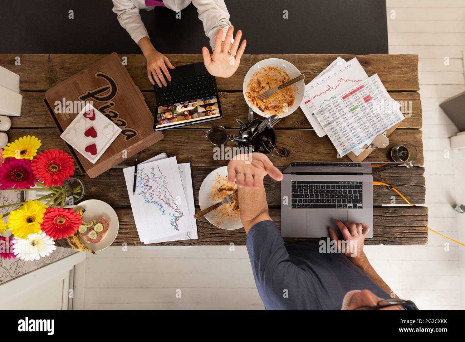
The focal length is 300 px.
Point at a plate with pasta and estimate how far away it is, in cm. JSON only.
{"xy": [217, 195], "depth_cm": 114.2}
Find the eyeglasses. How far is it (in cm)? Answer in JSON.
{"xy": [390, 303], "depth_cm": 81.5}
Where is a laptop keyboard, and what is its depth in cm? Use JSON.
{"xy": [327, 194], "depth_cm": 114.4}
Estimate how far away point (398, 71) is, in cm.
118.9
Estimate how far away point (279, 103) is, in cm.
114.1
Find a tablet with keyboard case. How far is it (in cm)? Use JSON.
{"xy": [187, 98], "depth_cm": 113.4}
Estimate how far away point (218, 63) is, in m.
1.091
